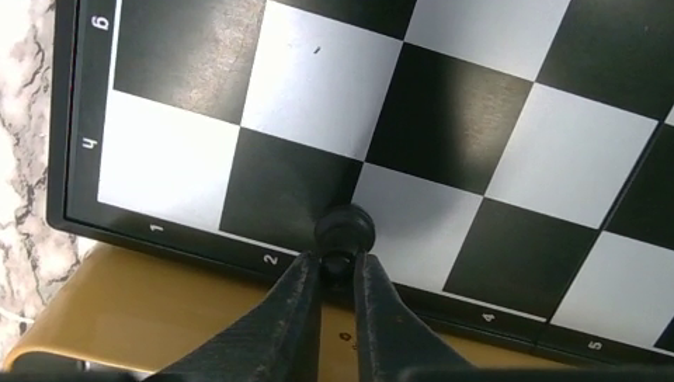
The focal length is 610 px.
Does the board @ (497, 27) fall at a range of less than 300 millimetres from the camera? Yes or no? yes
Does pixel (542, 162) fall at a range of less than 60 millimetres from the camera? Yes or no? no
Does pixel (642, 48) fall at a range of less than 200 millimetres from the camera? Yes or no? yes
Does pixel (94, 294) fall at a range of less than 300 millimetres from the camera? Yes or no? yes
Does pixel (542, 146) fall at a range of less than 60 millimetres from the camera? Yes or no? no
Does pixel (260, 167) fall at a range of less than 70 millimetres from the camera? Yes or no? no
